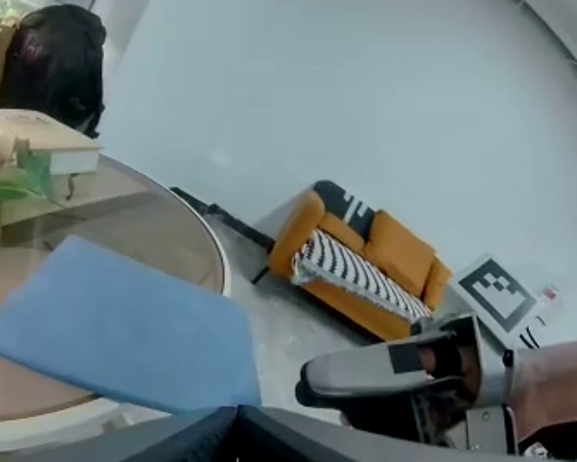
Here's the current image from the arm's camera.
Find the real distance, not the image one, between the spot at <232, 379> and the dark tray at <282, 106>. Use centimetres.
not in view
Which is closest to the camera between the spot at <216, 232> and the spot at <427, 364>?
spot at <427, 364>
